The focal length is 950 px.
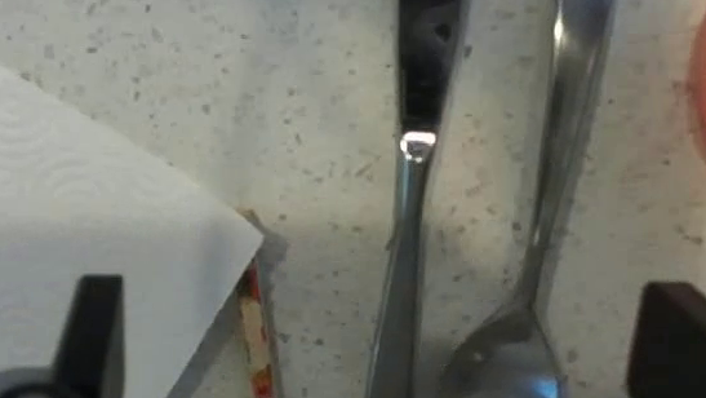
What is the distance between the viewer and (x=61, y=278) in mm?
297

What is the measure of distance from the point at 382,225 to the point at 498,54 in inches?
2.43

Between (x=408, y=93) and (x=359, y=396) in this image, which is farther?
(x=359, y=396)

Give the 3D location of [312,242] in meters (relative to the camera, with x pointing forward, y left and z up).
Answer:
(0.301, 0.013, -0.014)

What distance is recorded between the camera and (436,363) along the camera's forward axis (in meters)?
0.32

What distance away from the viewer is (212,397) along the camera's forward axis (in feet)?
1.02

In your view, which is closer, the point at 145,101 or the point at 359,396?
the point at 145,101

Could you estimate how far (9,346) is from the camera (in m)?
0.30

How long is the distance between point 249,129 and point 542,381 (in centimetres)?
11.7

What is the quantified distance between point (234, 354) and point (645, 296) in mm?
170

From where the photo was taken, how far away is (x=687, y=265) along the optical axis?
31.3 centimetres

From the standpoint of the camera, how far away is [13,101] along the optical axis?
28.1 centimetres

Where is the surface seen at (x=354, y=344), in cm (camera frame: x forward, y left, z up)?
(31.1, 0.0, -4.7)

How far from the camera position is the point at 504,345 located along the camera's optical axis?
0.30 meters

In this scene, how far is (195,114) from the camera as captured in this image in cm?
28.8

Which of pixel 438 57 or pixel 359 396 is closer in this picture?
pixel 438 57

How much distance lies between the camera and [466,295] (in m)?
0.31

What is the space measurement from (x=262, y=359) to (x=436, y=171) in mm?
81

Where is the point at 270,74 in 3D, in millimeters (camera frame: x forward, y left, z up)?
(287, 25, 38)

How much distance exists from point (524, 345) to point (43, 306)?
15.2cm

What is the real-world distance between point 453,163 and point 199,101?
8.0cm
